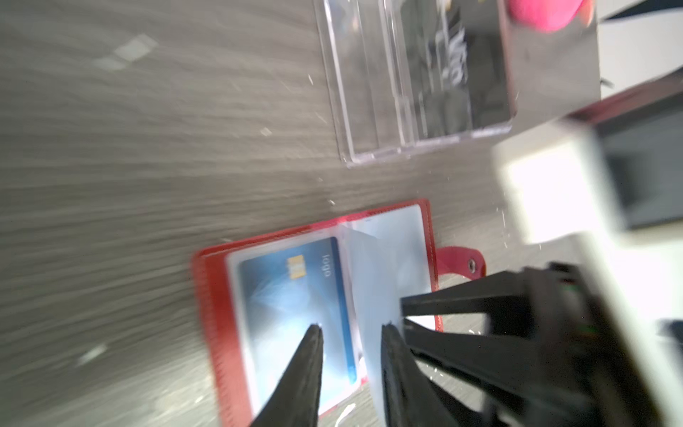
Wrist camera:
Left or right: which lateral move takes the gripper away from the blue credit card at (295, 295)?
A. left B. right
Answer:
B.
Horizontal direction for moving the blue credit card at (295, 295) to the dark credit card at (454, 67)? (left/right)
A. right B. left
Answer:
A.
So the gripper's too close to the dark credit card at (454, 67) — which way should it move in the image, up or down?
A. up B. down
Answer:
B.
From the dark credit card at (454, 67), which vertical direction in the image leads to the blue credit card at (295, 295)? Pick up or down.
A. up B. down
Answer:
B.
